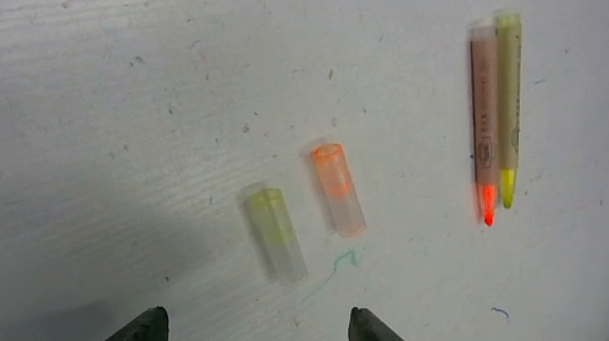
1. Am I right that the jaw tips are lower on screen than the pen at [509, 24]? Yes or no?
Yes.
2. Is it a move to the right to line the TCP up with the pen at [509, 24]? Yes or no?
yes
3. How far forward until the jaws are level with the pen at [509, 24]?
In the pointing direction, the distance still to close between the jaws and the pen at [509, 24] is 0.162 meters.
